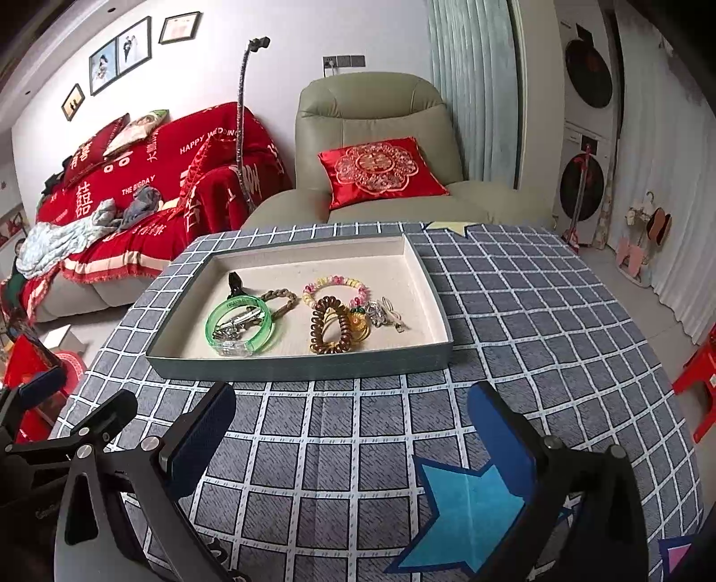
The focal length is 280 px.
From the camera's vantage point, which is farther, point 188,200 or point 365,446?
point 188,200

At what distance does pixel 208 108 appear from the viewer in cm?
114.5

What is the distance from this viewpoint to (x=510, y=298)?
294 millimetres

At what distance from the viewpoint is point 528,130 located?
0.81 metres

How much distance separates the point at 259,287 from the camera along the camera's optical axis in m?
0.34

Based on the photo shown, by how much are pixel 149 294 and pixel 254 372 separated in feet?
0.93

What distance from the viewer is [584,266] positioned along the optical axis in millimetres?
338

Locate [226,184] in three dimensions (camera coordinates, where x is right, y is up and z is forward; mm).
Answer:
(-429, 421, 820)

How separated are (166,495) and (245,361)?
0.564 feet

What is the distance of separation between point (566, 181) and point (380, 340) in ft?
5.69

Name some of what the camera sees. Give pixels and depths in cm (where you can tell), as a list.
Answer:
- table (560, 313): 26.5 cm
- shallow grey tray (304, 361): 21.1 cm
- brown coil hair tie (330, 325)
- brown chain bracelet (282, 301)
- pastel bead bracelet (335, 288)
- green bangle (239, 325)

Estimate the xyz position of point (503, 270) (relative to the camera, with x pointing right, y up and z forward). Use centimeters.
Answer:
(21.6, 5.0, 34.4)

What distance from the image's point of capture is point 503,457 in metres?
0.07

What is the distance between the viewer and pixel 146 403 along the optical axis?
210 millimetres

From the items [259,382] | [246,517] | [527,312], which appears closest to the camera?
[246,517]

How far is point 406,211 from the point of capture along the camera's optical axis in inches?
29.76

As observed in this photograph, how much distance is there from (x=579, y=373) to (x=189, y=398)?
0.38 m

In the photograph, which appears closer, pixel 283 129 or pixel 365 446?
pixel 365 446
